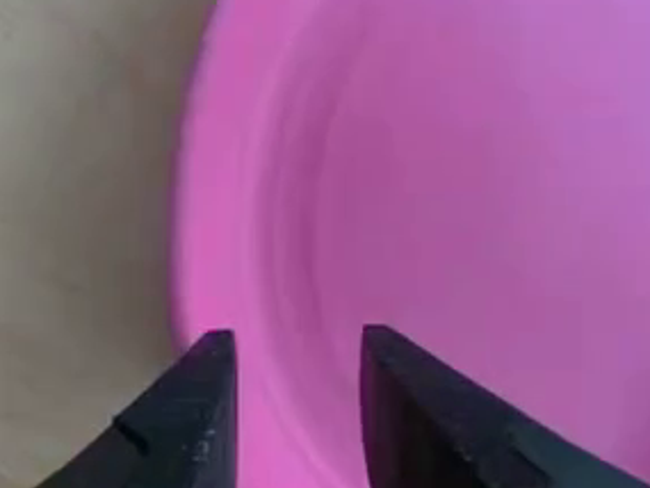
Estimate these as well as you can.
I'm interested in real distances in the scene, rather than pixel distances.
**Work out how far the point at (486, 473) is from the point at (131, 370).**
Close to 8.5 cm.

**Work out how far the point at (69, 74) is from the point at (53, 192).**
Close to 2.1 cm.

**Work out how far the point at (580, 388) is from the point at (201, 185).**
Close to 10.5 cm.

